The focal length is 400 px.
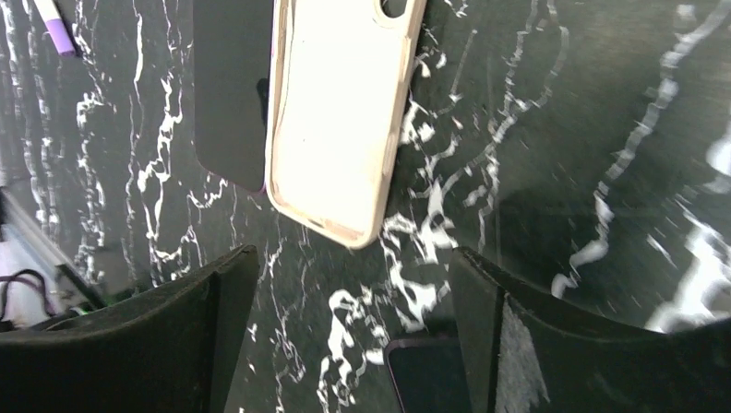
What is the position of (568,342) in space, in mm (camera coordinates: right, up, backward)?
(32, -21, -62)

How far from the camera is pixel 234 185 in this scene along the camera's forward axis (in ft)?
0.874

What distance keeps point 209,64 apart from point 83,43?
17.3cm

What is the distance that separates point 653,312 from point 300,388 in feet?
0.728

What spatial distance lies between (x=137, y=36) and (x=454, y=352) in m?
0.301

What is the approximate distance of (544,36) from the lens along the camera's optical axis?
143 mm

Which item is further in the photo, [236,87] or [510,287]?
[236,87]

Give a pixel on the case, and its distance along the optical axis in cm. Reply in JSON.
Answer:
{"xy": [340, 112], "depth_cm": 19.9}

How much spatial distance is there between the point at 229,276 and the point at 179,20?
0.214m

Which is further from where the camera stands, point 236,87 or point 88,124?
point 88,124

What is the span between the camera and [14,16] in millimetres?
404

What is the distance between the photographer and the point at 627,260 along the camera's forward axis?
145mm

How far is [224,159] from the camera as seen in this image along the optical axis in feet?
0.870

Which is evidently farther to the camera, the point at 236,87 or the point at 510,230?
the point at 236,87

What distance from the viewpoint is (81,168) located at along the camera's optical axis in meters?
0.403

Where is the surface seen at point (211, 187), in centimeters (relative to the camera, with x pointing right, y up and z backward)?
(-10.8, 1.3, -28.3)

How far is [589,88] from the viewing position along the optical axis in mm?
139

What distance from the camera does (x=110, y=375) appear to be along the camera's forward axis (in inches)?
2.54
